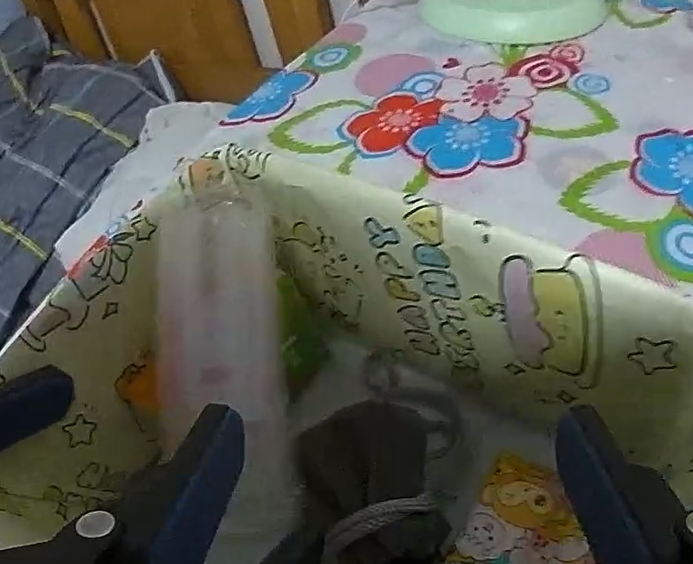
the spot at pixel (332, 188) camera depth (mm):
167
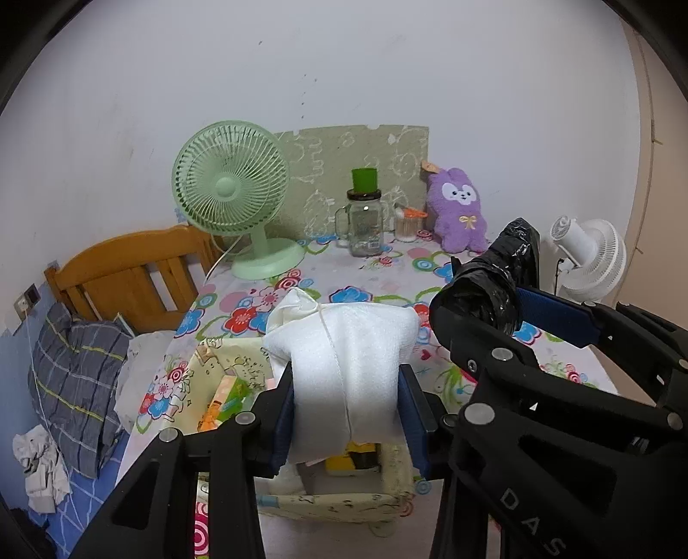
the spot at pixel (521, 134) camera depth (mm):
518
